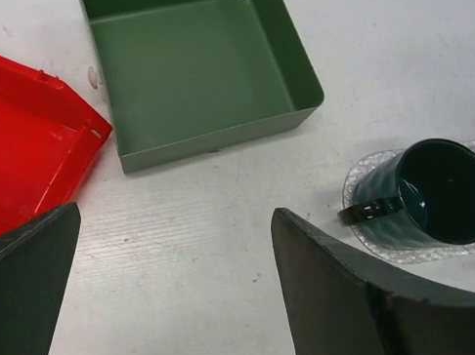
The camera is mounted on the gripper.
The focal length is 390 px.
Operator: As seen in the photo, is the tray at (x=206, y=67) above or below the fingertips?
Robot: In the photo, the tray at (x=206, y=67) is above the fingertips.
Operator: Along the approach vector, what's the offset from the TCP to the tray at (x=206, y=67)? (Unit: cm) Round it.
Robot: 27 cm or so.
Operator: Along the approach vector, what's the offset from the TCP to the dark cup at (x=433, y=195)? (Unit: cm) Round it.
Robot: 14 cm or so.
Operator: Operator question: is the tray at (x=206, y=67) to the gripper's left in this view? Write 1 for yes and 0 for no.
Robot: 0
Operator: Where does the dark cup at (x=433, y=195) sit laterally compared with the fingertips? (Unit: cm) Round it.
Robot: From here, 24 cm to the right.
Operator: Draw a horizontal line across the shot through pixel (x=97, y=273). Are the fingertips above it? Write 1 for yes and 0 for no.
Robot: 1.
